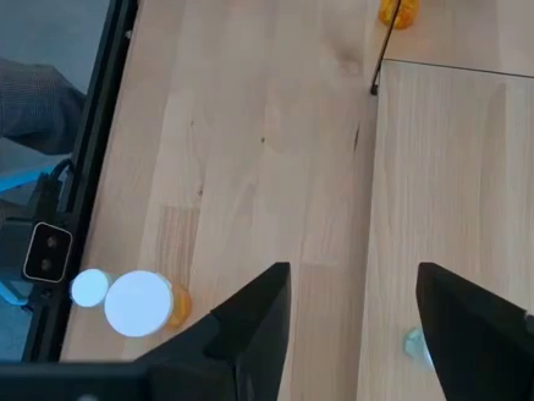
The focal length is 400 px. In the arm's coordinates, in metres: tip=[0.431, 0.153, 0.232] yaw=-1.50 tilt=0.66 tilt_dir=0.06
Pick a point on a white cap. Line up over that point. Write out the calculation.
White cap: at (138, 301)
Going straight down, the gripper lands at: (328, 324)
Gap right in the image ~ -0.133 m
Gap up in the image ~ 0.011 m
Image right, in the arm's axes = (cos(yaw), sin(yaw)) = (cos(-1.50), sin(-1.50)) = (0.071, -0.997)
Image up, in the arm's axes = (-sin(yaw), cos(yaw)) = (0.997, 0.071)
Move = gap right * image right + gap up * image up = -0.133 * (0.071, -0.997) + 0.011 * (0.997, 0.071) = (0.002, 0.133) m
New position = tip + move = (0.431, 0.153) + (0.002, 0.133) = (0.433, 0.286) m
Distance to move = sqrt(0.002**2 + 0.133**2) = 0.133 m
Lined up to begin with (within 0.02 m)? 0.133 >= 0.02, so no
